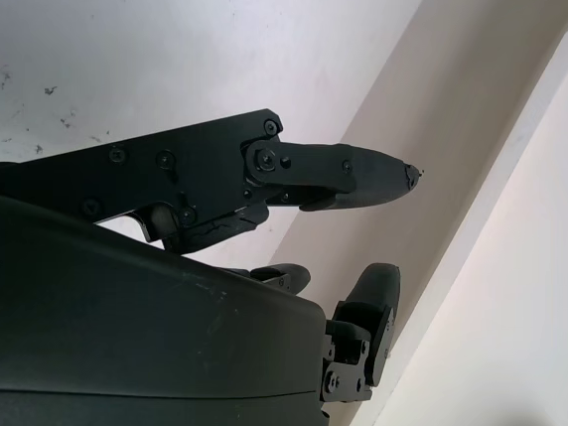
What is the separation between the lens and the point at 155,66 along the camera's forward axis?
0.774 feet

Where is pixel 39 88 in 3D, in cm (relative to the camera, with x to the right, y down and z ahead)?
(-11.5, -5.9, 18.6)

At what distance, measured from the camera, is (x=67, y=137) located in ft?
0.69

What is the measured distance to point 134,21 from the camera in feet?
0.69

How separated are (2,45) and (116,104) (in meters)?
0.06

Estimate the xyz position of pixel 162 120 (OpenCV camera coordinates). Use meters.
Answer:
(-0.080, -0.061, 0.258)

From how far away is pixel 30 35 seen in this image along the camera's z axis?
6.77 inches

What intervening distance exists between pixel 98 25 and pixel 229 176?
0.16 metres

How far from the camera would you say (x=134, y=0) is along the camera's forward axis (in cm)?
20.5

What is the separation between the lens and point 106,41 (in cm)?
20.2

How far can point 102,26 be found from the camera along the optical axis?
197mm

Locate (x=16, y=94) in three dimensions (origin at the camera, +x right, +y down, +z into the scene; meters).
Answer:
(-0.121, -0.054, 0.179)

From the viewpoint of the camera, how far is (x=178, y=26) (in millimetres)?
237

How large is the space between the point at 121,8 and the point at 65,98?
5.5 centimetres

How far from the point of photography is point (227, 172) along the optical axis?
8.6 cm

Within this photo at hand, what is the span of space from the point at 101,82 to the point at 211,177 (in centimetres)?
16.4

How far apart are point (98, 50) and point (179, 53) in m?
0.06
